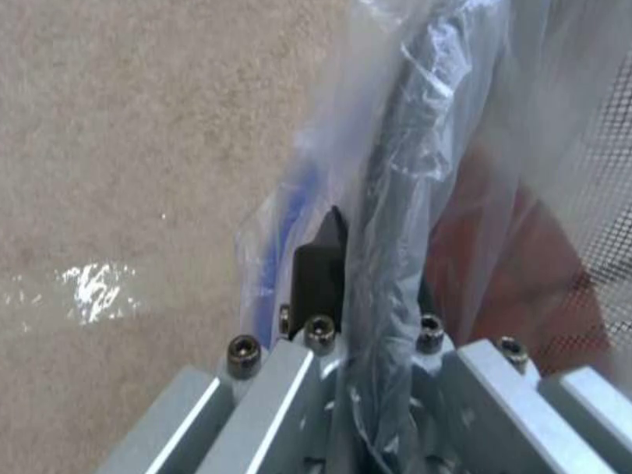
In this photo, of the spot at (22, 93) and the spot at (561, 283), the more distant one is the spot at (22, 93).
The camera is separated from the spot at (572, 275) by 21.0 centimetres.
Between the spot at (583, 165) and the spot at (155, 192), the one more in the foreground is the spot at (583, 165).
The z-distance from the camera to the spot at (32, 83) is 37.8 centimetres.
